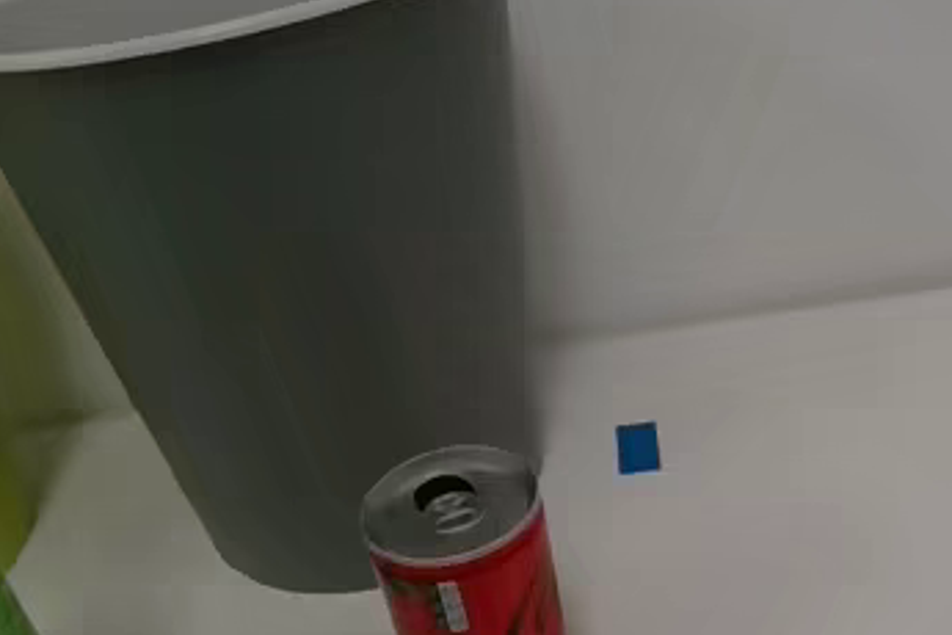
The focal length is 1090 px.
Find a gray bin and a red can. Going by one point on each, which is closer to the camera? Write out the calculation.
Gray bin: pixel (280, 260), depth ≈ 34.8 cm
Red can: pixel (478, 619), depth ≈ 30.2 cm
Comparison: 30.2 < 34.8
Closer to the camera: red can
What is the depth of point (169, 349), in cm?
37.2
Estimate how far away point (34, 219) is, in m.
0.361
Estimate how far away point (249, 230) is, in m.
0.340
